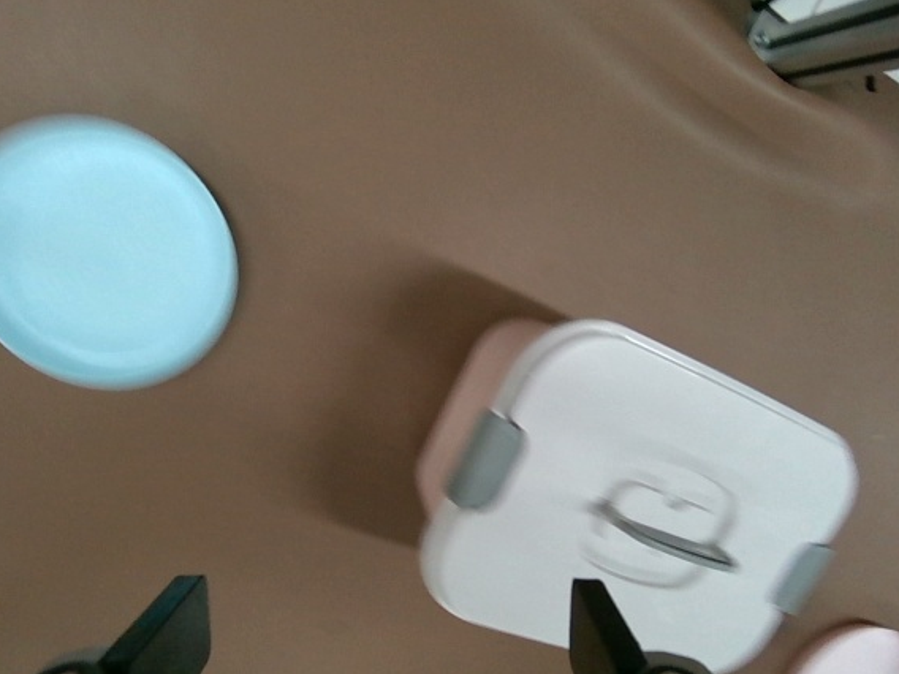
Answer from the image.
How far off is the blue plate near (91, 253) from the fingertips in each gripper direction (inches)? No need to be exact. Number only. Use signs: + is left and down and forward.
+9, -5, +12
